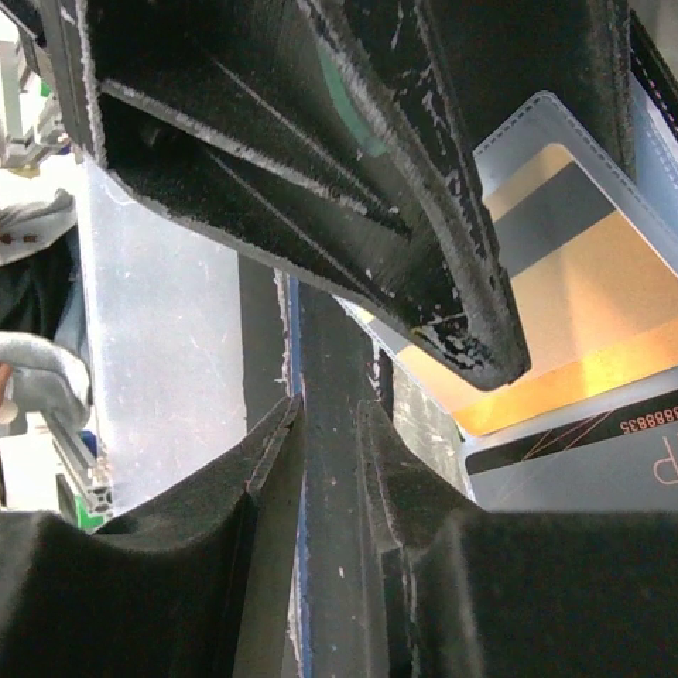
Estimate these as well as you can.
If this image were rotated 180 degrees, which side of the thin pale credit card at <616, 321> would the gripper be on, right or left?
Right

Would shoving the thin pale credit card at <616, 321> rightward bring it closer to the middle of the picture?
No

